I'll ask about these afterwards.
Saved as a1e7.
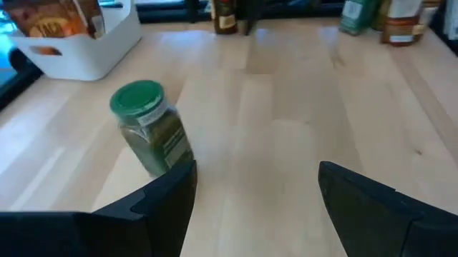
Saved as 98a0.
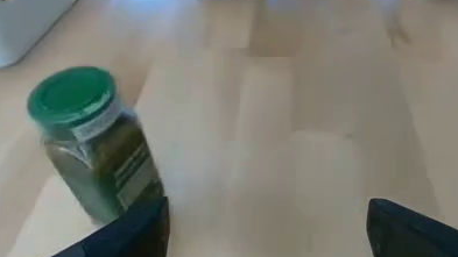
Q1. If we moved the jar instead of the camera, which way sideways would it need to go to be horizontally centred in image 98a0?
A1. right

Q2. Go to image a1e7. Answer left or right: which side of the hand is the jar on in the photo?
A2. left

